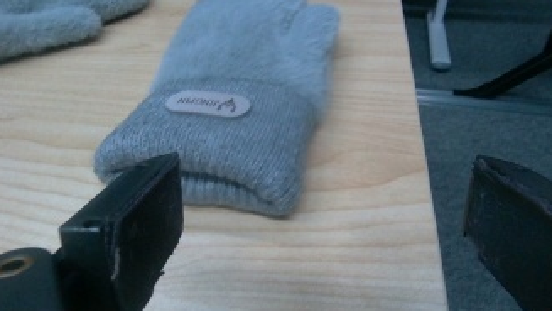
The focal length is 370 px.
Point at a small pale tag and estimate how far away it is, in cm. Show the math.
Location: (208, 103)
Edge pixels: (168, 98), (248, 107)
Apparent span = √((248 - 168)² + (107 - 98)²) = 81 px
Actual span ≈ 3.7 cm
Depth = focal length · actual span / apparent span = 370 · 3.7 / 81 = 16.9 cm
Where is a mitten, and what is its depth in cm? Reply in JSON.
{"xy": [230, 112], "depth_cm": 15.4}
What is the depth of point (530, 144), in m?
1.07
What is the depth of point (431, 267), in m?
0.14
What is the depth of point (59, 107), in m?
0.22
